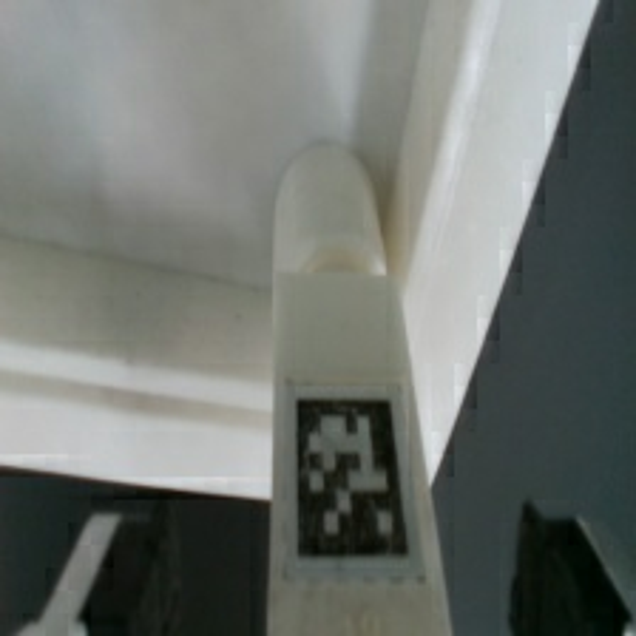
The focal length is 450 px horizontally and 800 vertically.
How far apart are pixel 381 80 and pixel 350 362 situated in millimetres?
53

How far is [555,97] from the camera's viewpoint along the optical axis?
10.4cm

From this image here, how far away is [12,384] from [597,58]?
18.0 cm

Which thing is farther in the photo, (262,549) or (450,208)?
(262,549)

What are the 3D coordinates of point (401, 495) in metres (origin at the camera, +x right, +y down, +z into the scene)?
(0.015, 0.020, 0.087)

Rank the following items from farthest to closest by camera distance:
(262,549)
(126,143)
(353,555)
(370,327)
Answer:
(262,549), (126,143), (370,327), (353,555)

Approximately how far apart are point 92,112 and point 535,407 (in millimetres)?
174

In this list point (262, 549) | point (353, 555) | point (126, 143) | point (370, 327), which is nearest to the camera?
point (353, 555)

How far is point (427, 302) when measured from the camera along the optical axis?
126mm

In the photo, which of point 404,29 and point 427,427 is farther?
point 427,427

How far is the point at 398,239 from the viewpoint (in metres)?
0.132

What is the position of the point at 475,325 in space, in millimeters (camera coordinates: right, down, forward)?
(44, 2, 131)

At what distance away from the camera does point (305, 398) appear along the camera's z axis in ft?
0.311

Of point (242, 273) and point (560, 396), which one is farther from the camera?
point (560, 396)

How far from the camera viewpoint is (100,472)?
0.148 m

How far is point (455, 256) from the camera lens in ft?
0.396

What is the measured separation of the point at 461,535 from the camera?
221 millimetres

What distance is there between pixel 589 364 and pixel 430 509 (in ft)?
0.419

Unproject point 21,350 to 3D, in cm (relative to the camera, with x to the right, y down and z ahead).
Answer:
(-8.5, 0.6, 12.8)

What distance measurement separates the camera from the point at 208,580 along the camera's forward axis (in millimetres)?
224

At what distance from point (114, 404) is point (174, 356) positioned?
0.020 metres

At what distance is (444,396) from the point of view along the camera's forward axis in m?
0.142
